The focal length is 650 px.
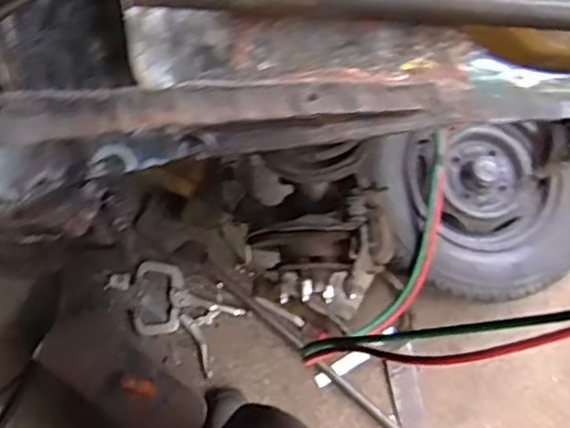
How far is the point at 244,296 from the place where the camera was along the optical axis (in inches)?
58.55

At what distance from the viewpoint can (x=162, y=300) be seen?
1.441 metres

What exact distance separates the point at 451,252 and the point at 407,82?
102.0 cm

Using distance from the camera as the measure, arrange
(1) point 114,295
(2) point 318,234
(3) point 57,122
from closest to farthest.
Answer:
(3) point 57,122
(2) point 318,234
(1) point 114,295

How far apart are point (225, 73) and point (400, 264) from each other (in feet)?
3.215

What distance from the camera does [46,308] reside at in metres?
1.393

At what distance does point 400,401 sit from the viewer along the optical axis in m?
1.521

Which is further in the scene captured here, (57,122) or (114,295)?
(114,295)

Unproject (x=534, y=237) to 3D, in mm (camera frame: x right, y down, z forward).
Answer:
(531, 51, 1523)

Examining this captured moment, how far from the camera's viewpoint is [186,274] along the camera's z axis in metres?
1.470

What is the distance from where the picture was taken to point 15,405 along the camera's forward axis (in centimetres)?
136.8

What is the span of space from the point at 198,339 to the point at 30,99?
1068mm

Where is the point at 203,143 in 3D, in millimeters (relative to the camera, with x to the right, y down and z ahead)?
(-64, -53, 490)

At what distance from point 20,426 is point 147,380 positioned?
41.3cm

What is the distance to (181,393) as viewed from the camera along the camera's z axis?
1186 mm

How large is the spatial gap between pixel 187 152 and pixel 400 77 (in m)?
0.166

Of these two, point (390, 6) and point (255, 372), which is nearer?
point (390, 6)

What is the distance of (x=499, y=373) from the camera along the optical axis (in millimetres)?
1610

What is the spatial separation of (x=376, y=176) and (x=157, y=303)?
0.549 m

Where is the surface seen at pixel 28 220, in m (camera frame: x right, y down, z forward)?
(-0.234, 0.006, 0.563)

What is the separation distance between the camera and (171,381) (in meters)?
1.198

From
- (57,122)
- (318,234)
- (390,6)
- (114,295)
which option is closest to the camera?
(57,122)
